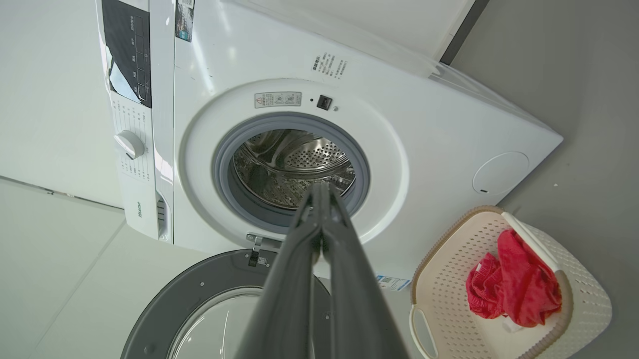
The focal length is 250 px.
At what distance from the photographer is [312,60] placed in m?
0.37

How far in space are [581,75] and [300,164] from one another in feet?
2.59

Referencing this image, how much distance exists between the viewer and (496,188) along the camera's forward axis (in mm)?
526

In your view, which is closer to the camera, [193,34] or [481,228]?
[193,34]

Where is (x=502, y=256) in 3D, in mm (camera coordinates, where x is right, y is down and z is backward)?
(345, 147, -449)

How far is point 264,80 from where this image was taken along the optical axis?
1.313ft

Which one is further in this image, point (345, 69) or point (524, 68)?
point (524, 68)

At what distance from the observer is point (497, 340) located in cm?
49.0

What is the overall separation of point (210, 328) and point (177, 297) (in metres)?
0.10

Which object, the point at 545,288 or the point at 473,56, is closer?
the point at 545,288

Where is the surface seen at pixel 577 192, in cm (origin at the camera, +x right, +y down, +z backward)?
(48.5, 2.9, -43.8)

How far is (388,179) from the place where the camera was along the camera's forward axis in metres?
0.53

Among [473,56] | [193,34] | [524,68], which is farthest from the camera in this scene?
[473,56]

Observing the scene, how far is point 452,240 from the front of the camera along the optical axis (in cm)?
52.6

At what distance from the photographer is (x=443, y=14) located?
0.82 meters

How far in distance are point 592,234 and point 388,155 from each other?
37.3cm

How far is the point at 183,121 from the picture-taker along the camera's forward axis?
1.434ft

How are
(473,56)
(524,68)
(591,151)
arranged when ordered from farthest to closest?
1. (473,56)
2. (524,68)
3. (591,151)

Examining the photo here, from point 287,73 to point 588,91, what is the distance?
1.923 ft

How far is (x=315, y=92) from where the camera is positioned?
417 mm

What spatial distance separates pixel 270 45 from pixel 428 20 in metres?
0.74

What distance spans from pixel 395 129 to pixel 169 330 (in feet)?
1.96

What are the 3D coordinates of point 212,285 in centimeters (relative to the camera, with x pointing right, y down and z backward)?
(-23.7, 24.6, -55.6)
